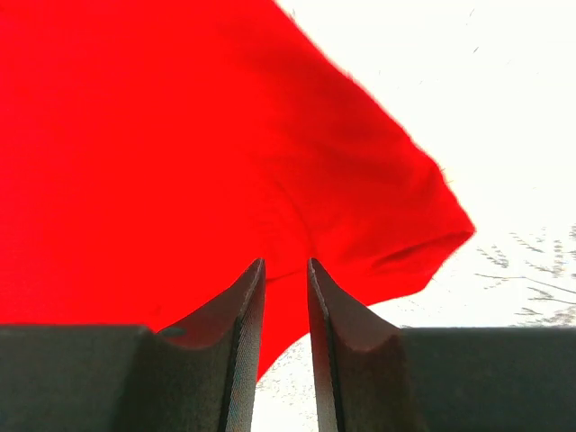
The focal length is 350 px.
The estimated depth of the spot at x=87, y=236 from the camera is 223 mm.
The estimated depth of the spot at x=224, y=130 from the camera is 181 mm.
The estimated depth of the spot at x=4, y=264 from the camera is 239 mm.
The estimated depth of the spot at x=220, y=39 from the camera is 166 mm.
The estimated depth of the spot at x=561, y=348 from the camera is 32 mm.
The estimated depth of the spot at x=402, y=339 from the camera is 36 mm.
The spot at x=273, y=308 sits 225 mm from the camera.
